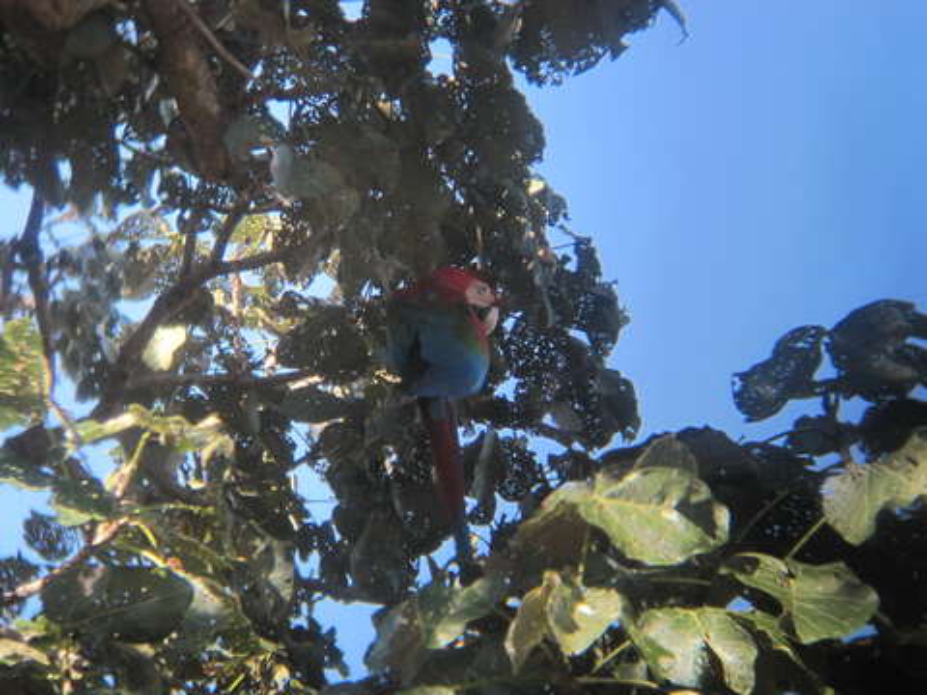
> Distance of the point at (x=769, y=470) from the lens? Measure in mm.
Depth: 2654 millimetres.
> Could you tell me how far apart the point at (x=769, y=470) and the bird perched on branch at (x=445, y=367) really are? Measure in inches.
Roughly 33.1 inches in a straight line.
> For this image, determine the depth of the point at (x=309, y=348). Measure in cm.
Roughly 294.5 centimetres.
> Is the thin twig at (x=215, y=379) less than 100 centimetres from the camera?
No.
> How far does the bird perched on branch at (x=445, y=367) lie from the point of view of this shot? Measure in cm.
Roughly 271.3 centimetres.
